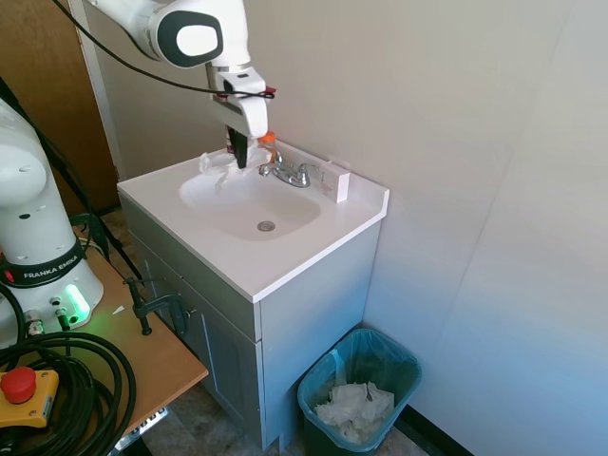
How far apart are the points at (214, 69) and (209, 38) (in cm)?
7.1
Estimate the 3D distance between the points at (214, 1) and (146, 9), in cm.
12.6
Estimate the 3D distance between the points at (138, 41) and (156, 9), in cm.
7.8
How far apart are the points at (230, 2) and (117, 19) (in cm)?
19.9
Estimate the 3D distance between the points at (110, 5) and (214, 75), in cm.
19.2
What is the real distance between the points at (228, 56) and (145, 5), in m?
0.163
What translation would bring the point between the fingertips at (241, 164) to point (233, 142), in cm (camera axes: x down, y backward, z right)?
-4.4, 3.2, -1.3
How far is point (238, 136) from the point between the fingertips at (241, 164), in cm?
7.7
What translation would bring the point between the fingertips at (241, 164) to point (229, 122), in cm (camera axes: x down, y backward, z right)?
-7.6, 7.0, -1.4
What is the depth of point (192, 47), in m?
0.615
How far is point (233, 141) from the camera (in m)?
0.805
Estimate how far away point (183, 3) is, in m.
0.604
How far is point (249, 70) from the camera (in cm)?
70.4
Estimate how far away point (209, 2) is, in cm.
61.9
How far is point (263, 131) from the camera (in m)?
0.717
